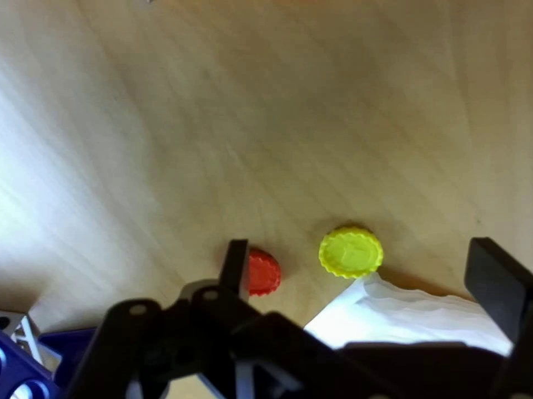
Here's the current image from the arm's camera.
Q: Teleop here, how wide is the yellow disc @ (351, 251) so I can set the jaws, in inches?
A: 1.3 in
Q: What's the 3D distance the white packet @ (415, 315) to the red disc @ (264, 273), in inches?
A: 3.2 in
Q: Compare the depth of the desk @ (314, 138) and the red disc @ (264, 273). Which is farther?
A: the red disc
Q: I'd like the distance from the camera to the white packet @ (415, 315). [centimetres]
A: 20.9 cm
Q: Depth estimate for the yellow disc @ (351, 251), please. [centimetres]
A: 20.7 cm
